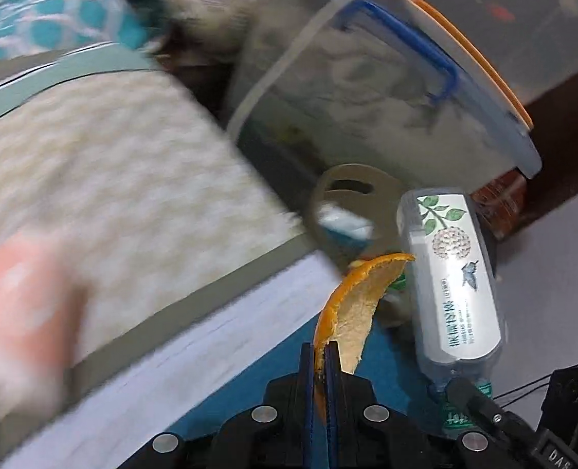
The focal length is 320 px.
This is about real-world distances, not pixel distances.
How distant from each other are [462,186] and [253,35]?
37.8 centimetres

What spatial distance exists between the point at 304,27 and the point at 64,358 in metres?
0.426

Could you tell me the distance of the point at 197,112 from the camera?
1.057ft

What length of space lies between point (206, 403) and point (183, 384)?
0.018 meters

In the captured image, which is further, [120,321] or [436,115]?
[436,115]

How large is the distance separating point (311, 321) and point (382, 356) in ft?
0.223

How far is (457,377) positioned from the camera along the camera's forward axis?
0.510 ft

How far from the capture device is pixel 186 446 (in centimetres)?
6.3

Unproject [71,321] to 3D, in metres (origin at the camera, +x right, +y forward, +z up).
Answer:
(-0.136, 0.156, -0.048)

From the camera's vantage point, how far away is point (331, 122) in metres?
0.426

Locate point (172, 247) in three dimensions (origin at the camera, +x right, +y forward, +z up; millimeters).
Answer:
(-85, 218, -7)

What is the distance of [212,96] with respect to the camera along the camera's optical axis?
51.3cm

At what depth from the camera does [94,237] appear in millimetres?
194

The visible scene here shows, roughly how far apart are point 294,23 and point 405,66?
6.19 inches

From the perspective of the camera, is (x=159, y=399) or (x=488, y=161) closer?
(x=159, y=399)

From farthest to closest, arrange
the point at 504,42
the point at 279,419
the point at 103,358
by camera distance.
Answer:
1. the point at 504,42
2. the point at 103,358
3. the point at 279,419

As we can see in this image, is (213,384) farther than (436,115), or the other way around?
(436,115)

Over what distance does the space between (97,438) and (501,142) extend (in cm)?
47.5

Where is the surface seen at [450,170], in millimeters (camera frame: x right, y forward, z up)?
(216, 386, 93)

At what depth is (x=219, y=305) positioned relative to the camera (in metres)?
0.207

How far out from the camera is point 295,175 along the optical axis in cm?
52.4

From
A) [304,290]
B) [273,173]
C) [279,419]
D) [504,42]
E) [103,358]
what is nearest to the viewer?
[279,419]

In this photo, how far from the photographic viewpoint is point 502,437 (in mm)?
129
